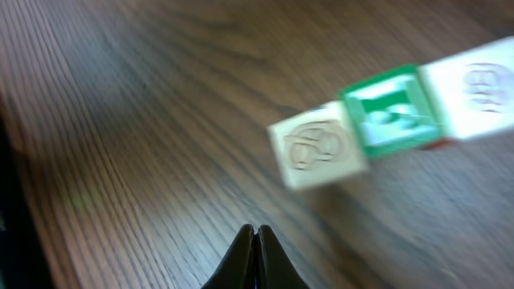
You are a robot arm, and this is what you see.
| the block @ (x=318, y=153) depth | 4.0 in. |
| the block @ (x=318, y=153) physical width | 1.2 in. |
